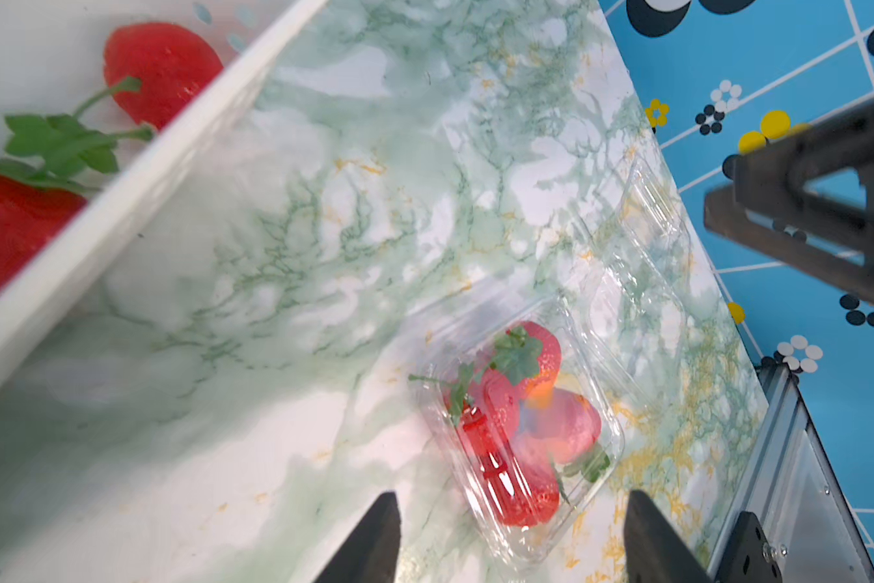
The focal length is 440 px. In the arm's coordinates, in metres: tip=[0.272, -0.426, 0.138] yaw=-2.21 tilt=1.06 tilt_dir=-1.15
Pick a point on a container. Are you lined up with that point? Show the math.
Container: at (529, 462)
Where the gripper would land if it went straight down: (308, 493)
Offset right in the picture ≈ 0.087 m
Offset up in the picture ≈ 0.011 m
Picture right, in the arm's axes = (cos(yaw), sin(yaw)) = (cos(-2.21), sin(-2.21)) = (-0.597, -0.803)
Picture up, in the arm's axes = (-sin(yaw), cos(yaw)) = (0.803, -0.597)
Move = offset right × picture right + offset up × picture up = 0.087 × (-0.597, -0.803) + 0.011 × (0.803, -0.597) = (-0.043, -0.076) m
Goal = tip + move = (0.272, -0.426) + (-0.043, -0.076) = (0.229, -0.502) m
Length of the move = √((-0.043)² + (-0.076)²) = 0.087 m
Lined up (within 0.02 m)? 0.087 ≥ 0.02, so no
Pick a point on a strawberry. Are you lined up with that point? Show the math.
Strawberry: at (160, 53)
Where the gripper would land if it went straight down: (308, 493)
Offset right in the picture ≈ -0.087 m
Offset up in the picture ≈ 0.137 m
Picture right, in the arm's axes = (cos(yaw), sin(yaw)) = (cos(-2.21), sin(-2.21)) = (-0.597, -0.803)
Picture up, in the arm's axes = (-sin(yaw), cos(yaw)) = (0.803, -0.597)
Move = offset right × picture right + offset up × picture up = -0.087 × (-0.597, -0.803) + 0.137 × (0.803, -0.597) = (0.162, -0.012) m
Goal = tip + move = (0.272, -0.426) + (0.162, -0.012) = (0.434, -0.438) m
Length of the move = √(0.162² + (-0.012)²) = 0.162 m
Lined up (within 0.02 m)? 0.162 ≥ 0.02, so no
